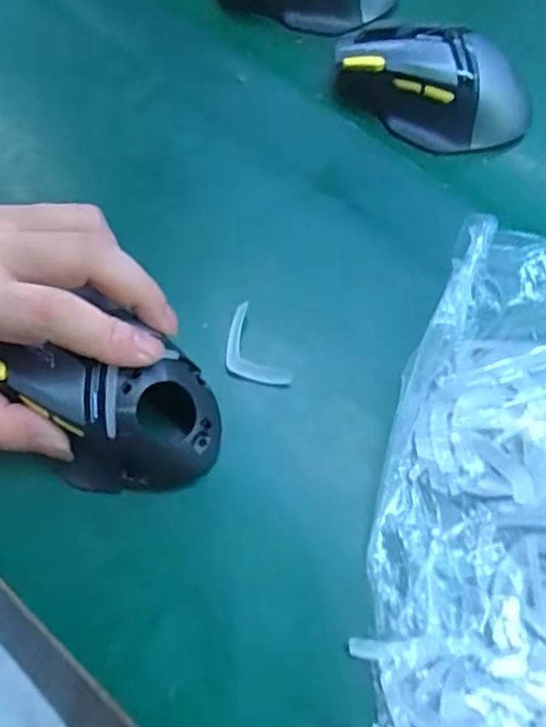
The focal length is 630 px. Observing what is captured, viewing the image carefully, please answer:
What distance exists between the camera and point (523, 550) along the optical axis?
0.886ft

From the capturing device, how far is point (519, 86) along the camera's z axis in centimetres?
38.5

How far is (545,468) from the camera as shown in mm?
275

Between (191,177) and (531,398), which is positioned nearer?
(531,398)

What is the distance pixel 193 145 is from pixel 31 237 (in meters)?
0.142

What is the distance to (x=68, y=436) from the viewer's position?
0.887 feet

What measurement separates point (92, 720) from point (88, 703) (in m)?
0.015

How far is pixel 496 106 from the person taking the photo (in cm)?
37.6

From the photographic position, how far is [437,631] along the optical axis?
25.3cm

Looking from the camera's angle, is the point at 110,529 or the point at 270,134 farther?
the point at 270,134

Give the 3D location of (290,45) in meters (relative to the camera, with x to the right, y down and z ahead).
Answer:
(0.011, -0.203, 0.409)

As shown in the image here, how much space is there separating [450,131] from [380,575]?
0.256 meters

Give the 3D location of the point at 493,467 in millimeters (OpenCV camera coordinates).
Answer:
(97, 46, 279)

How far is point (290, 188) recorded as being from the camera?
0.362 meters

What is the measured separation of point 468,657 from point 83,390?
0.618 feet

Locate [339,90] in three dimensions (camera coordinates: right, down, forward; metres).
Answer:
(0.040, -0.166, 0.390)

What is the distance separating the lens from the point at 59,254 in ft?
0.850

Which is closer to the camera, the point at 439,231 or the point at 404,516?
the point at 404,516

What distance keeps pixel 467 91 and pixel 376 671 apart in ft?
1.009

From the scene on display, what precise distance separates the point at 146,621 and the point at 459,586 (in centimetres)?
13.1

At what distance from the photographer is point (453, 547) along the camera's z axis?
0.883 feet
